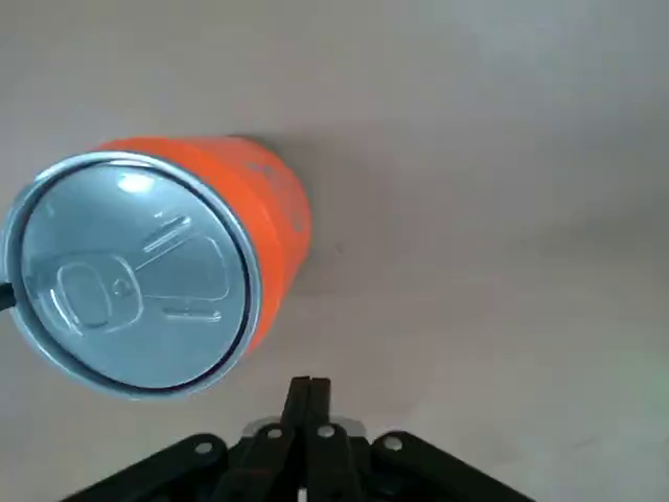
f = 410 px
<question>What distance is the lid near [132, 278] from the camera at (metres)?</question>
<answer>0.249 m</answer>
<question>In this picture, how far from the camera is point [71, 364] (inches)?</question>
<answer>10.7 in</answer>
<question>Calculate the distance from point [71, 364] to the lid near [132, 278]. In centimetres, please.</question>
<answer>8.2 cm</answer>
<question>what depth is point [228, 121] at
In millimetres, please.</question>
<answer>421 mm</answer>
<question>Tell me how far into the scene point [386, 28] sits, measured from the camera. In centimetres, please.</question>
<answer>39.1 cm</answer>
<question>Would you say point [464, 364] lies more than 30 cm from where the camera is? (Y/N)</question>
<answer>Y</answer>
